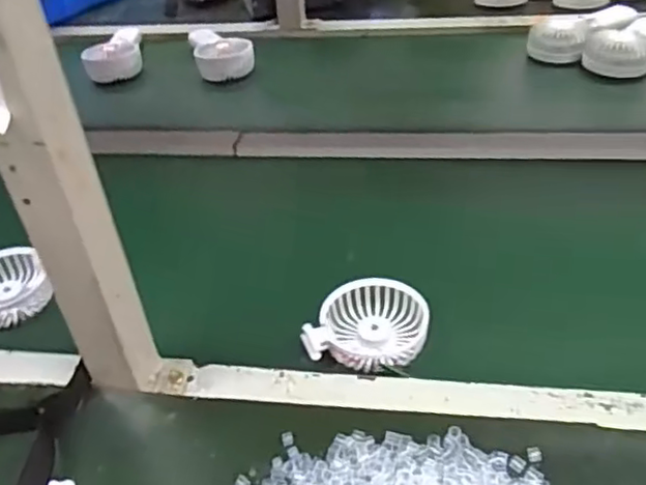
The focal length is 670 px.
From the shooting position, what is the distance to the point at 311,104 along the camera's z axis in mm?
1065

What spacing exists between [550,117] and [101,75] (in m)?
0.68

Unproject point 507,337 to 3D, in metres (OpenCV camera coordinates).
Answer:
(0.239, 0.123, 0.873)

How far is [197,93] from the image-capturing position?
1.03m

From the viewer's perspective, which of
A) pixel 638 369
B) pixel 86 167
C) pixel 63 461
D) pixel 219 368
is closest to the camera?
pixel 86 167

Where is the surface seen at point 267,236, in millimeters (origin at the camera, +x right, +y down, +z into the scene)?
(-73, -7, 879)

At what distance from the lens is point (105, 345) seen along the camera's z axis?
50.4cm

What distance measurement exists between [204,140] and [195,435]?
425 mm

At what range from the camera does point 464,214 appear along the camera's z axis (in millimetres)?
872

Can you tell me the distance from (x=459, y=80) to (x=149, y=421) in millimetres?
746

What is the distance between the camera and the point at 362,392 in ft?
1.71

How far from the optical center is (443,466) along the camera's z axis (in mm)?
448

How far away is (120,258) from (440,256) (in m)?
0.49

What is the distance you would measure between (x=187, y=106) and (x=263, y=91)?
119mm

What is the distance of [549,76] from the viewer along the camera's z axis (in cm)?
99.3

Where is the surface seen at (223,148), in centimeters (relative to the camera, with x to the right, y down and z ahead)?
(-12.4, -11.6, 83.3)

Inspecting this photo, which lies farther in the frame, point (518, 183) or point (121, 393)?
point (518, 183)

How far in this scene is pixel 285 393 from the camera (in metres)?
0.53

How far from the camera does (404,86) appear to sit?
3.489ft

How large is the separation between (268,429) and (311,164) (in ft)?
1.51

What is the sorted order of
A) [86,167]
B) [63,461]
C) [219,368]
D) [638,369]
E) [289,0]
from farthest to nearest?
[289,0] > [638,369] > [219,368] > [63,461] > [86,167]

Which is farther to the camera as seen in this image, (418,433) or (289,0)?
(289,0)

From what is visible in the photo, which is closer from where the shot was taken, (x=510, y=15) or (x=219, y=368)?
(x=219, y=368)
